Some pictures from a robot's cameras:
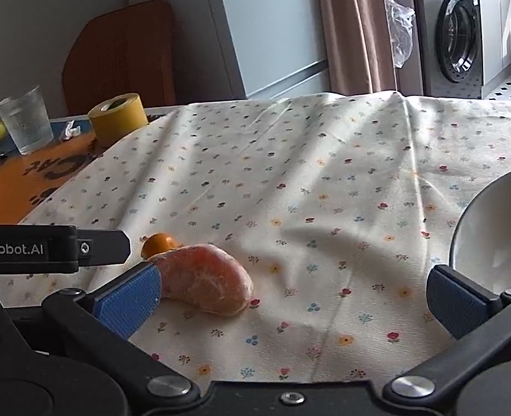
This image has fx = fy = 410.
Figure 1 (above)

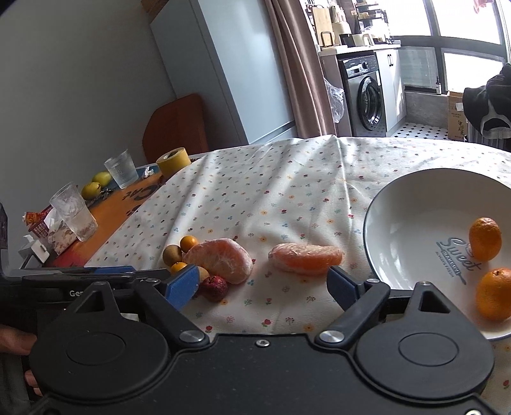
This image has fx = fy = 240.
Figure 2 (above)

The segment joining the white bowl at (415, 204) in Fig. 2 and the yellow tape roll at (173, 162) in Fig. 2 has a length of 0.501 metres.
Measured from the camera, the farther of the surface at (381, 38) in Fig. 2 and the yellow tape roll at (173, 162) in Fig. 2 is the surface at (381, 38) in Fig. 2.
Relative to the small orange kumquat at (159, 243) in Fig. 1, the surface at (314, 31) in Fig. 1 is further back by 0.818 metres.
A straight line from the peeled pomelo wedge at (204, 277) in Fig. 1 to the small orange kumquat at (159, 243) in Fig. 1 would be 0.059 metres long.
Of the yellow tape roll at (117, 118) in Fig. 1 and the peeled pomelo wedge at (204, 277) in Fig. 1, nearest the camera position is the peeled pomelo wedge.
